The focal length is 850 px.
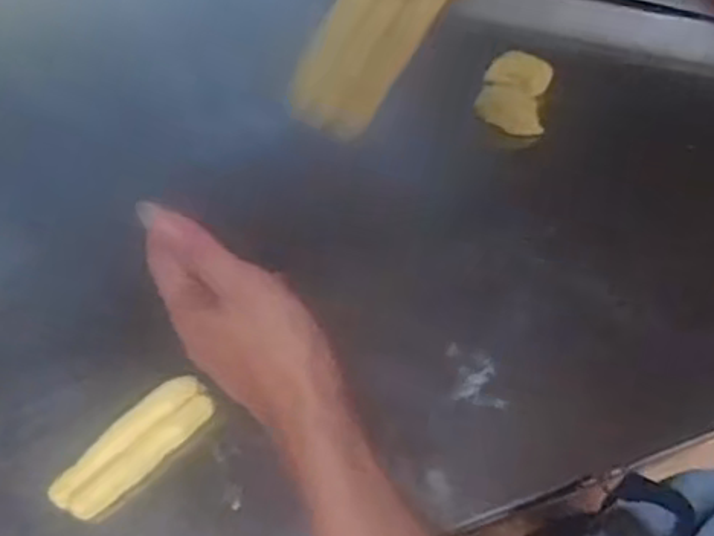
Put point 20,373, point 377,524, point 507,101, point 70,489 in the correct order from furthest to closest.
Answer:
1. point 507,101
2. point 20,373
3. point 70,489
4. point 377,524

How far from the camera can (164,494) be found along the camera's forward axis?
52.9cm

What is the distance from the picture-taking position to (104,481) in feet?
1.717

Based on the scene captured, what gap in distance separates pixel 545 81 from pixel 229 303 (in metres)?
0.376

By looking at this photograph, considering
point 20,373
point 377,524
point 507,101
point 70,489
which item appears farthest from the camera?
point 507,101

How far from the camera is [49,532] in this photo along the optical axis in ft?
1.703

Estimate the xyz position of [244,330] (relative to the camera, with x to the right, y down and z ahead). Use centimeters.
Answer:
(-5.3, 2.9, 39.8)

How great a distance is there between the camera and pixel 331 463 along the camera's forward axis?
377 mm

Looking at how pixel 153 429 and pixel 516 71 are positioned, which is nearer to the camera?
pixel 153 429

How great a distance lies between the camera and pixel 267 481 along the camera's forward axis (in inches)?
21.05

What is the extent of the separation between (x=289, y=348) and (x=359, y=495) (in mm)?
72

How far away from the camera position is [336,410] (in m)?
0.388

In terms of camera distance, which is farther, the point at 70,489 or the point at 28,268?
the point at 28,268

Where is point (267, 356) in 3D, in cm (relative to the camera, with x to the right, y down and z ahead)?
(-4.1, 4.0, 39.3)

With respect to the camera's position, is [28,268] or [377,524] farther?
[28,268]

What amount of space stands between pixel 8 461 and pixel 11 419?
0.101 feet

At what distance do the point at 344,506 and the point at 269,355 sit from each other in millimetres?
75

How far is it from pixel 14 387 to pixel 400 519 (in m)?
0.322

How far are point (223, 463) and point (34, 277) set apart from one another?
20.8 centimetres

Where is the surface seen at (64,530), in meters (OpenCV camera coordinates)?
(-0.178, 0.159, 0.519)

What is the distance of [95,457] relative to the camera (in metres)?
0.532

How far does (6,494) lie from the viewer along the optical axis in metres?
0.526

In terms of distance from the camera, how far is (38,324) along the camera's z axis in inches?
23.51
